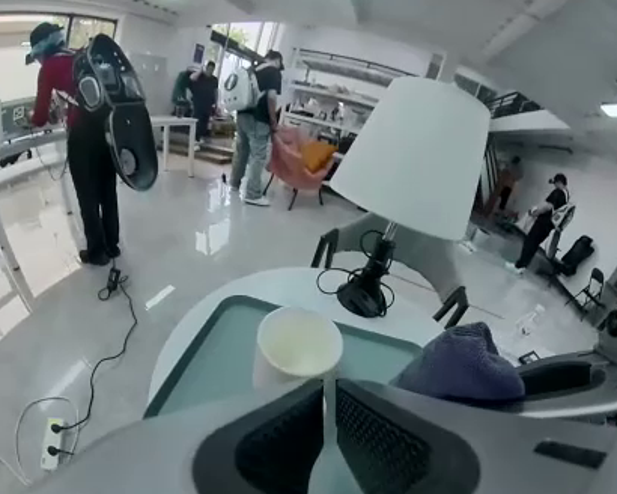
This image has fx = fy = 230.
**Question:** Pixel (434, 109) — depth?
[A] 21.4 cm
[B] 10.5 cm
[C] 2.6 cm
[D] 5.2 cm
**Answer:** [A] 21.4 cm

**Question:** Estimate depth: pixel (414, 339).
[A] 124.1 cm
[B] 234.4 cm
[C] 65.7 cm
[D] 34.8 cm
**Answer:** [D] 34.8 cm

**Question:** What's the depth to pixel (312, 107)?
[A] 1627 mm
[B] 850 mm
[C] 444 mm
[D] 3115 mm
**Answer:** [D] 3115 mm

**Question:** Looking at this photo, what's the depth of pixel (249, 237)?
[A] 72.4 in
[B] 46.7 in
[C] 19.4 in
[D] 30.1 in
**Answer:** [A] 72.4 in

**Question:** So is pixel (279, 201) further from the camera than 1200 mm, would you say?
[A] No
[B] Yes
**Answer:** [B] Yes

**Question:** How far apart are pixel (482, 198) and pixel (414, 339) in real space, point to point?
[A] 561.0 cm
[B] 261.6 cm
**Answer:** [A] 561.0 cm

